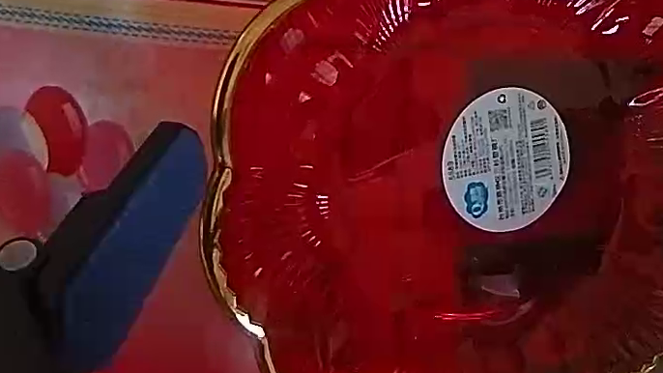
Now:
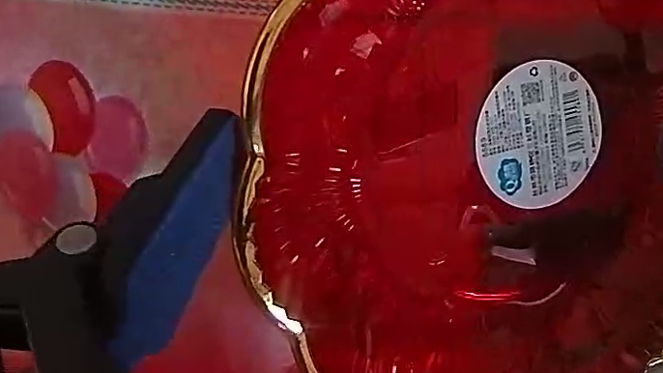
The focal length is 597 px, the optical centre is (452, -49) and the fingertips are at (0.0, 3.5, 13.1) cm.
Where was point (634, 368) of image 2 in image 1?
out of view
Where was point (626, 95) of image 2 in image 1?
[595, 123]
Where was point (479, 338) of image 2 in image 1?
[445, 355]
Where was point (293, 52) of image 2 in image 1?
[258, 76]
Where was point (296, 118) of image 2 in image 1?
[262, 137]
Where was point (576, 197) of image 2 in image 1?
[543, 222]
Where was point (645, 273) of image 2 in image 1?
[611, 297]
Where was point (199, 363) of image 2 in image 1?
[183, 370]
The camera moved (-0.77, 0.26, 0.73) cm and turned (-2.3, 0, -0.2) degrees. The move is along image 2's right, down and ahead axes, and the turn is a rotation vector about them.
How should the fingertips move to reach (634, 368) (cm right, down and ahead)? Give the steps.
In image 1: out of view, so can't triangulate
Estimated depth ≈ 14.0 cm
Right of the camera ≈ 5.4 cm
Down from the camera ≈ 12.5 cm
Offset = (right, down, depth) - fingertips = (5.4, 12.5, 14.0) - (0.0, 3.5, 13.1) = (5.4, 9.0, 0.9) cm
Would the fingertips close on that exact spot? no
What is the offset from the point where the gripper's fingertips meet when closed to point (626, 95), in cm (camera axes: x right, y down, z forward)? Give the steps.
In image 1: (595, 123)
Lens distortion: small
With the camera's turn undone = (595, 123) rotated by (2.3, 0, 0.2) degrees = (593, 98)
Shift in x = 593 - 626 = -33 px
Pixels from centre = 593 - 452 = 141 px
Depth = (focal length * move right - pixels from centre * move ahead) / shift = (597 * (-0.77) - 141 * 0.73) / (-33) = (-459.69 - 102.93) / (-33) = -562.62 / (-33) = 17.0 cm
Right of the camera ≈ 5.3 cm
Down from the camera ≈ 4.3 cm
Offset = (right, down, depth) - fingertips = (5.3, 4.3, 17.0) - (0.0, 3.5, 13.1) = (5.3, 0.8, 3.9) cm
Would the fingertips close on that exact spot? no
